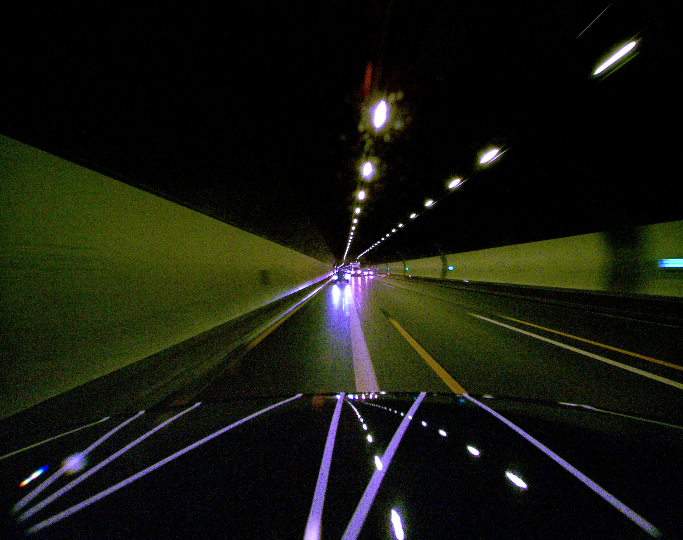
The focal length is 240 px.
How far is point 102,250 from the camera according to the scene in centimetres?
378

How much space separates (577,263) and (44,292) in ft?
65.0

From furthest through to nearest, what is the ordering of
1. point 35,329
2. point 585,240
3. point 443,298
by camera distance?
point 585,240 → point 443,298 → point 35,329

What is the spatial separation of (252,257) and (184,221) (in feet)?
14.2

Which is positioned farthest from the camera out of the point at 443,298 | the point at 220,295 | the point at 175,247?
the point at 443,298

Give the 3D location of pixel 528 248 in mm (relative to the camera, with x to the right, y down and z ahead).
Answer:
(13168, -1720, 16987)

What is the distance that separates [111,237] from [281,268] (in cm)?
1047

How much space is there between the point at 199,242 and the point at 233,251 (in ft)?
6.31

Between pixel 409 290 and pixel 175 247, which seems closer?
pixel 175 247

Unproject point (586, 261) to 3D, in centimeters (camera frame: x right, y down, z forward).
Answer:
(1313, -58, 1293)

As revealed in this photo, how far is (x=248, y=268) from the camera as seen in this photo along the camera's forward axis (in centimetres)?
958

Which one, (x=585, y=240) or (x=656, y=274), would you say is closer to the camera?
(x=656, y=274)

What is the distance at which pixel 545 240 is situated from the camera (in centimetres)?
1550

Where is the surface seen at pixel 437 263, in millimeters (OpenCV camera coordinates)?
(13337, -1298, 33818)

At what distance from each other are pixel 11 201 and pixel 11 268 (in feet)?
2.51

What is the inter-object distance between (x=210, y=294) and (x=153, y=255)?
2.14 meters

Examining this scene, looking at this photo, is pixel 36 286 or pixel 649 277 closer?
pixel 36 286

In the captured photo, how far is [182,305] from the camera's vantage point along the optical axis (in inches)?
217

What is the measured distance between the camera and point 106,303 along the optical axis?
380 centimetres

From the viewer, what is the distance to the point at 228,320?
7217 millimetres

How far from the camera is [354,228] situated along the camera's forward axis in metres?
38.8

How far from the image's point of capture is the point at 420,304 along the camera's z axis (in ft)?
29.0

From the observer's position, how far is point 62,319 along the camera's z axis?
10.5ft
